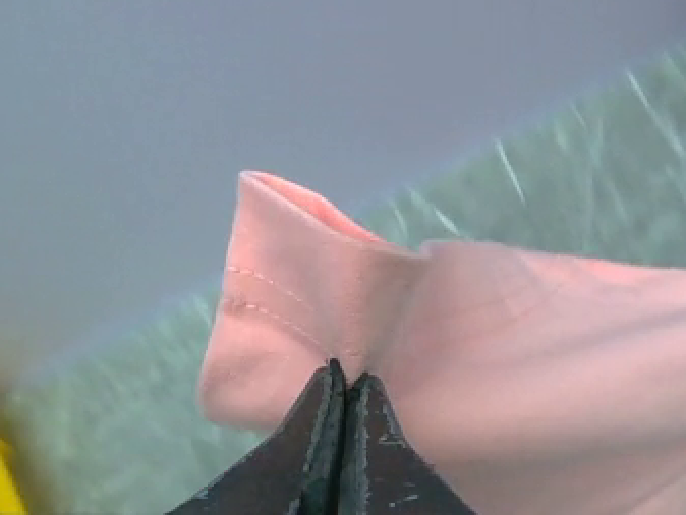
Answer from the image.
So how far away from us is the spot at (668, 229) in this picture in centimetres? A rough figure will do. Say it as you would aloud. Sixty-two centimetres.
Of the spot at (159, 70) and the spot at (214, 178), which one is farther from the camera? The spot at (214, 178).
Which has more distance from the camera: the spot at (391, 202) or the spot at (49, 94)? The spot at (391, 202).
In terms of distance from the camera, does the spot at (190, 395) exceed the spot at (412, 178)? No.
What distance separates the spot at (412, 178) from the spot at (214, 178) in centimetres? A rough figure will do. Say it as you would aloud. Nineteen centimetres.
